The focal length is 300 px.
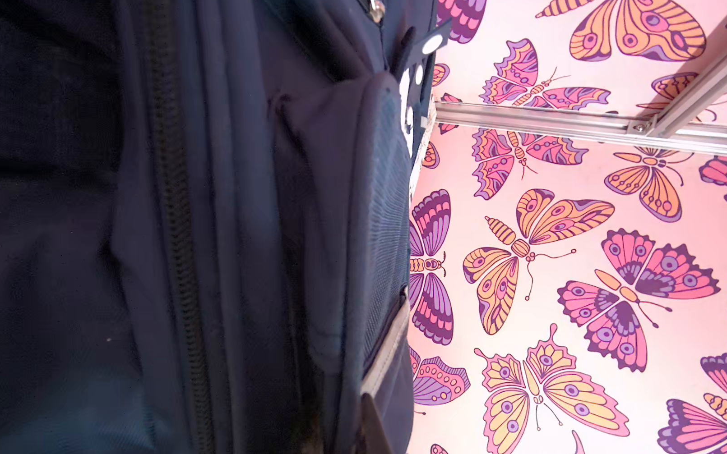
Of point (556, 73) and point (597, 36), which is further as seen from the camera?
point (556, 73)

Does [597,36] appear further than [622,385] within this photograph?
No

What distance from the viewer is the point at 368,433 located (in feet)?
0.25

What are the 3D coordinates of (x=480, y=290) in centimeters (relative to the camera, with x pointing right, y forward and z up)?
(25.1, 67.7, -12.9)

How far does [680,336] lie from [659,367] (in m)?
0.06

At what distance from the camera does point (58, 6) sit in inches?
2.38

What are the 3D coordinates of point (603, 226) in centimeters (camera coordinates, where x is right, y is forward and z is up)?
(46.7, 63.4, 0.0)

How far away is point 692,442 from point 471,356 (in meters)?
0.34

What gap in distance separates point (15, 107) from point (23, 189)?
1.7 cm

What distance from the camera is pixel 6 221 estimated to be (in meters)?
0.06

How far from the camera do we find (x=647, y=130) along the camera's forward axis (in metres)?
0.61

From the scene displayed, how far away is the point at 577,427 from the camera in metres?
0.58

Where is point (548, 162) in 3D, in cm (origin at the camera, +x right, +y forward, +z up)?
(39.1, 68.7, 12.9)

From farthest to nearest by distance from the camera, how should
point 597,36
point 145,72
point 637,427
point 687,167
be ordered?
point 687,167 > point 637,427 > point 597,36 > point 145,72

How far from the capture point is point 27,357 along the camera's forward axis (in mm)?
66

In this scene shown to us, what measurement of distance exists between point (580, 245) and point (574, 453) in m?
0.36

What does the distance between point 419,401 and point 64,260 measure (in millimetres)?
725

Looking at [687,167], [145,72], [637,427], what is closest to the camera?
[145,72]

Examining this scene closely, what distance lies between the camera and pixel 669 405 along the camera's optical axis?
1.820ft

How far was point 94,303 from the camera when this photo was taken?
0.242ft

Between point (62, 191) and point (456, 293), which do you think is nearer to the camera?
point (62, 191)

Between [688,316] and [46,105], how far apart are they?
83.0cm

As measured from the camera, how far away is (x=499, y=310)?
2.161 feet
